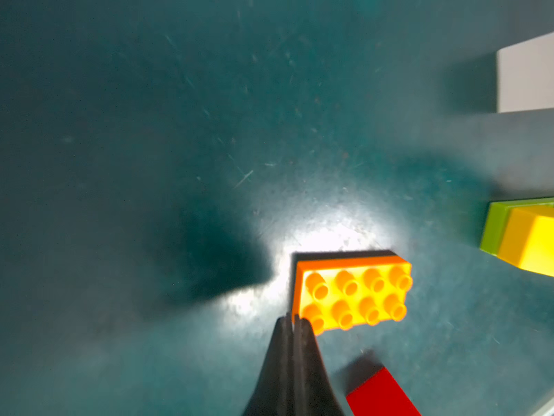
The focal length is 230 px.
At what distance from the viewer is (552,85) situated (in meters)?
0.100

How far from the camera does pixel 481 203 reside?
0.136 meters

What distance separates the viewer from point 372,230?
0.121 m

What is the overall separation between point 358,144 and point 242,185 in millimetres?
57

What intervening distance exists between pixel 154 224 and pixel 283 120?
2.55 inches

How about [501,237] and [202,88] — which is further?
[501,237]

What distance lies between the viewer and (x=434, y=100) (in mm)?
112

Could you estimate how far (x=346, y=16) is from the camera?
9.3 cm

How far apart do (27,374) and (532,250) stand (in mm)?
240

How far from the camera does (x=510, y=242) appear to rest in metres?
0.127

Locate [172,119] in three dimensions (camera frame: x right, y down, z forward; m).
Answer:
(-0.038, -0.030, 0.088)

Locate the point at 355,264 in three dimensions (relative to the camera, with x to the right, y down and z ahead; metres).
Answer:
(0.040, 0.026, 0.114)

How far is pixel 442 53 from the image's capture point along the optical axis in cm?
10.7

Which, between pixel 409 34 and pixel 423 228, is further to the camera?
pixel 423 228

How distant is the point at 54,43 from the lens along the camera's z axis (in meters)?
0.076

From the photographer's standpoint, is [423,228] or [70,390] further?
[423,228]

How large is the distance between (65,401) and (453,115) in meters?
0.217

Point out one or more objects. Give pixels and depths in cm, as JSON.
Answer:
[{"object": "lime green plastic brick", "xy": [496, 223], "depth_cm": 13.4}, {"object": "orange eight-stud plastic brick", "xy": [352, 291], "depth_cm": 11.1}]
